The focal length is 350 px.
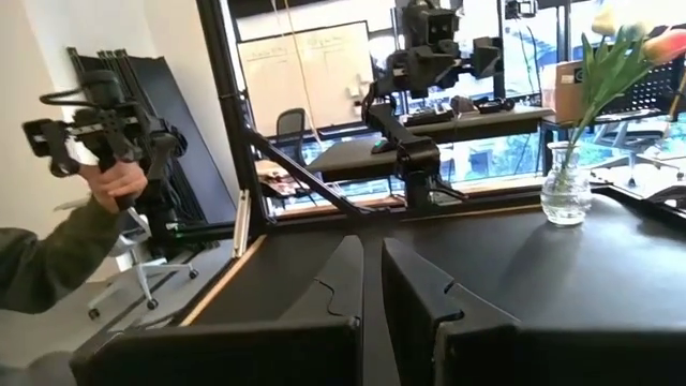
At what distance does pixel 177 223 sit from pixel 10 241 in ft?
1.218

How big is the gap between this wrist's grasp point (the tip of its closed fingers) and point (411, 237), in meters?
0.545

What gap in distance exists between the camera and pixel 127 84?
2863 millimetres

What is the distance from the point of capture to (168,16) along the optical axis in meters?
3.239

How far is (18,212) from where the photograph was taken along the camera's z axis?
105.31 inches

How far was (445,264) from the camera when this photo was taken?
0.528 meters

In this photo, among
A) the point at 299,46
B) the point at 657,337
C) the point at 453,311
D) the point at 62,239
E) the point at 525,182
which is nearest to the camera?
the point at 657,337

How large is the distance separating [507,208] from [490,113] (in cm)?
55.0

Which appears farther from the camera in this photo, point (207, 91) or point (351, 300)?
point (207, 91)

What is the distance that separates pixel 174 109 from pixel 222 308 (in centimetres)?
322.6

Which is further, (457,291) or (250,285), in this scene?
(250,285)

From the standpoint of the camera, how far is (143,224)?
81.7 cm

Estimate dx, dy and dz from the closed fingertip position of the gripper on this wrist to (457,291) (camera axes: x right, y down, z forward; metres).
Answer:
(0.011, 0.001, -0.038)

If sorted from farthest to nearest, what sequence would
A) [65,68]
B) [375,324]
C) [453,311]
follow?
[65,68] > [375,324] > [453,311]

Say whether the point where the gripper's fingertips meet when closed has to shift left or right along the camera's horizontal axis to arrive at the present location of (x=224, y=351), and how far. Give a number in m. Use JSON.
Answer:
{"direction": "left", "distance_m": 0.023}

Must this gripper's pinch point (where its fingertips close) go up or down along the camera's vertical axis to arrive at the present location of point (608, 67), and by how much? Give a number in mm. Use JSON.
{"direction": "up", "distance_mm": 198}

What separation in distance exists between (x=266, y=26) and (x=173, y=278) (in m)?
2.347

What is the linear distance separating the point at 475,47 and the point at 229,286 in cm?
52.2

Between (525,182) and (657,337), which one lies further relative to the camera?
(525,182)

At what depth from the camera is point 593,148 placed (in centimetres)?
334.7

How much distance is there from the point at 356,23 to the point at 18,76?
8.487 feet

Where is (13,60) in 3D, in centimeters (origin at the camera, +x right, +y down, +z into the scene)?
(-235.0, -92.9, 242.0)

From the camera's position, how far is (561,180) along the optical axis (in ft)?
1.923

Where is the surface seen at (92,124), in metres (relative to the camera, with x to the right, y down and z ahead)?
(-0.321, -0.086, 0.431)

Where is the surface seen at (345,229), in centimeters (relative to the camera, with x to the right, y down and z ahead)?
(-0.9, 7.5, 73.0)

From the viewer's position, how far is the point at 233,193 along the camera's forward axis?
12.040 feet

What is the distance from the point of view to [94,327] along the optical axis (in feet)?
7.371
